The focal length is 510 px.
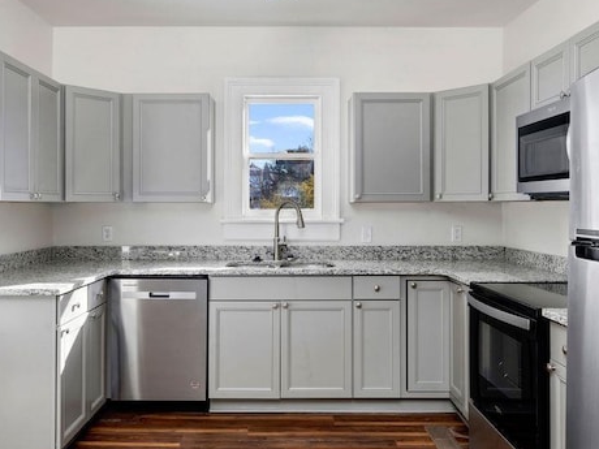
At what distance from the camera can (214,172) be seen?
12.1 feet

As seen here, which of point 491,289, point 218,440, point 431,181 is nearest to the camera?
point 491,289

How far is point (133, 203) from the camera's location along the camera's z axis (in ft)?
12.0

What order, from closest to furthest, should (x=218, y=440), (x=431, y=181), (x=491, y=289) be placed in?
(x=491, y=289) → (x=218, y=440) → (x=431, y=181)

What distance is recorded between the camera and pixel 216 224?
3.71m

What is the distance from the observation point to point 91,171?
10.6 feet

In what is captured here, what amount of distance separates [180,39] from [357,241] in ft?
6.47

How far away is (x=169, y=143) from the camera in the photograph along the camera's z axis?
3.38 m

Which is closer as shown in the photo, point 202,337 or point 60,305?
point 60,305

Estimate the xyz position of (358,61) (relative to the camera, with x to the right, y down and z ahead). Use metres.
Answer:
(0.44, -1.20, 3.72)

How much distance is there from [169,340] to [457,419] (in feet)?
5.97

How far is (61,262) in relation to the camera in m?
3.56

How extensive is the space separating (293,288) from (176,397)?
99cm

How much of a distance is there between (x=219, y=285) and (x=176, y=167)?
877 mm

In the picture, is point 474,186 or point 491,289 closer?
point 491,289

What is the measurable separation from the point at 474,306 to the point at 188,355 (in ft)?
5.60

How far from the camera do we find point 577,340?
1.52 metres

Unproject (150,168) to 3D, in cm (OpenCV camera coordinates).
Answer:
(-100, -38, 338)

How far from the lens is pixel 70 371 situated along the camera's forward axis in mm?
2572

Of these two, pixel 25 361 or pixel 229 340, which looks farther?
pixel 229 340

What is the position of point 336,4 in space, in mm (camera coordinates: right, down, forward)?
(240, -1432, 3276)

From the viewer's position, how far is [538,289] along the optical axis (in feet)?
7.85

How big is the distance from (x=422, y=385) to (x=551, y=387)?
1298 millimetres
